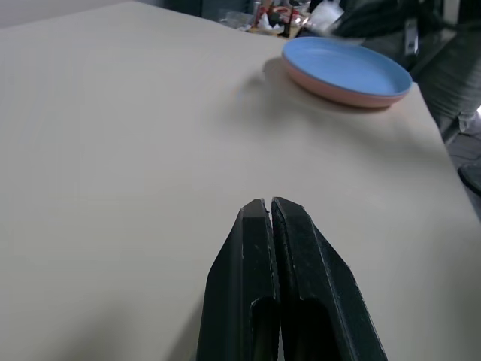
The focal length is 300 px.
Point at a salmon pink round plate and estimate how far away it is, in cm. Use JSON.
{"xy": [338, 94], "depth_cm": 35.9}
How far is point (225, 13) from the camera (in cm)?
100.6
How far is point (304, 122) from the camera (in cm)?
32.4
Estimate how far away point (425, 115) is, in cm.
40.5
